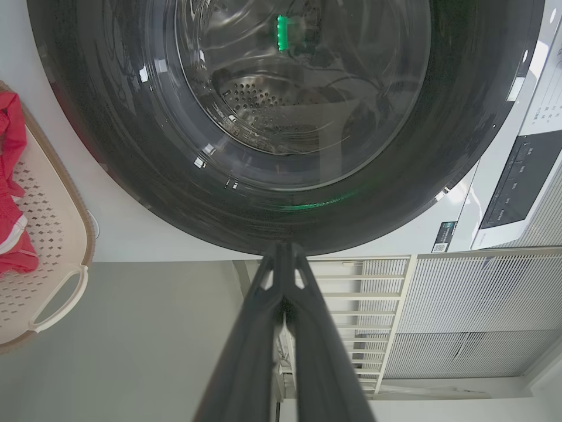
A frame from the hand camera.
- depth to the steel drum at pixel (261, 98): 38 centimetres.
- sensor-to-spot at pixel (503, 21) distance: 24 centimetres.
- depth reading for the spot at pixel (103, 64): 30 centimetres.
- the spot at pixel (395, 291) distance from lens: 184 centimetres.
- front-most of the spot at pixel (135, 342), the spot at pixel (288, 213): The spot at pixel (288, 213).
- depth reading for the spot at pixel (187, 102): 37 centimetres.
- the spot at pixel (332, 286) distance to camera: 187 centimetres.
